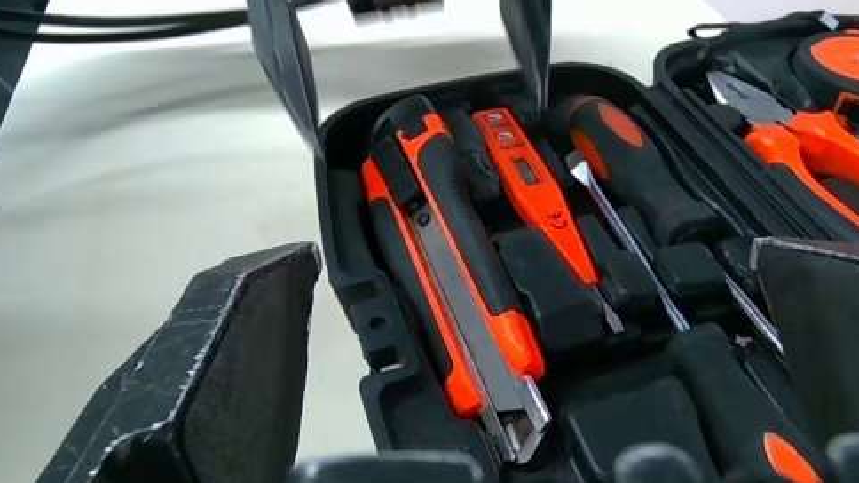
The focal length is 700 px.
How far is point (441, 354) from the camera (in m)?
0.206
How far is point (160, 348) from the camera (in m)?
0.064
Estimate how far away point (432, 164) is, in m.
0.251
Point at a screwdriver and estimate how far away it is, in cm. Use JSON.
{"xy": [437, 249], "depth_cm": 23.0}
